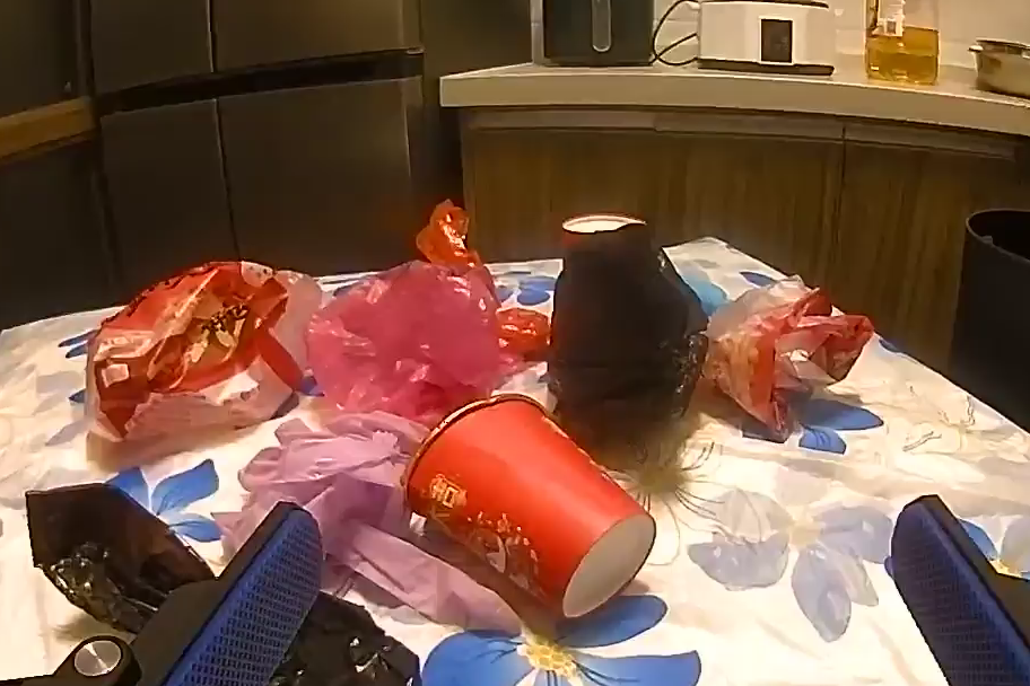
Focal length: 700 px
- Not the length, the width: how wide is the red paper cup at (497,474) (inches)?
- The red paper cup at (497,474) is approximately 2.3 in in width.
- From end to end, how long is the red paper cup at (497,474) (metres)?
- At full length, the red paper cup at (497,474) measures close to 0.098 m.
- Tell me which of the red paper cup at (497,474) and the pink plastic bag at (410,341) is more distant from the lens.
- Of the red paper cup at (497,474) and the pink plastic bag at (410,341), the one with the larger depth is the pink plastic bag.
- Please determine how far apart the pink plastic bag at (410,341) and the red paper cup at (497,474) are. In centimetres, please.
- The distance of the pink plastic bag at (410,341) from the red paper cup at (497,474) is about 12.1 cm.
